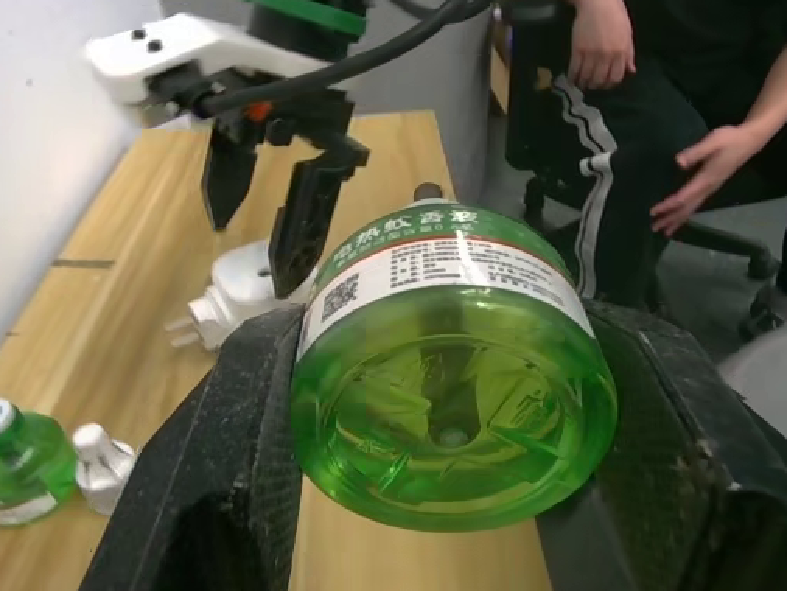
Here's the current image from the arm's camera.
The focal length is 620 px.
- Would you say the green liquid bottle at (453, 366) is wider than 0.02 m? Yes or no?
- Yes
